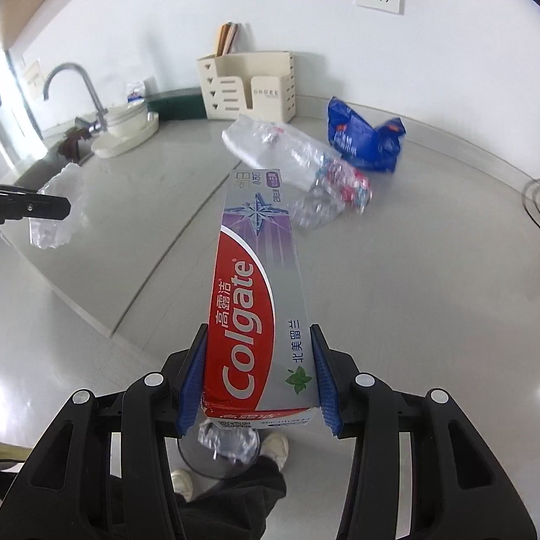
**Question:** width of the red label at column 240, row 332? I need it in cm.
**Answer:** 2.8 centimetres

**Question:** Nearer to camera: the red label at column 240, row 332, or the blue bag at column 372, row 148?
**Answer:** The red label

